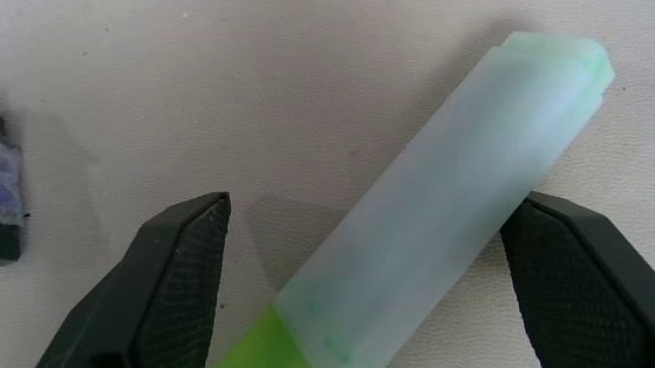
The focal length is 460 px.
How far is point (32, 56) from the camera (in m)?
0.123
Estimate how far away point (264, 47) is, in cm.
11.4
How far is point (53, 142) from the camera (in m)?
0.118
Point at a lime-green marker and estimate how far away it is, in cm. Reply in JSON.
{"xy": [425, 233], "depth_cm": 8.6}
